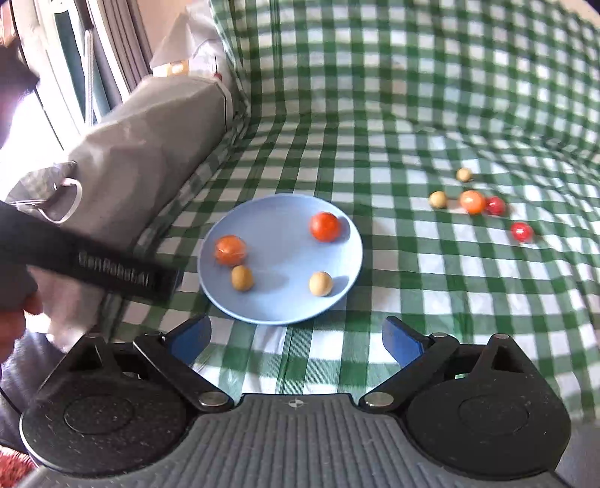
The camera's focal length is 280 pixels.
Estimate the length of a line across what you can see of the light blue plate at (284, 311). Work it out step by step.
Physical size ≈ 19.7 cm
Opposite edges: (199, 278), (361, 241)
Size in the image = √((361 − 199)² + (278 − 241)²) = 166 px
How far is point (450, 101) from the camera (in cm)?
48.9
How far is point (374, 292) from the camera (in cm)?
30.9
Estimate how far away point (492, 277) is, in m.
0.299
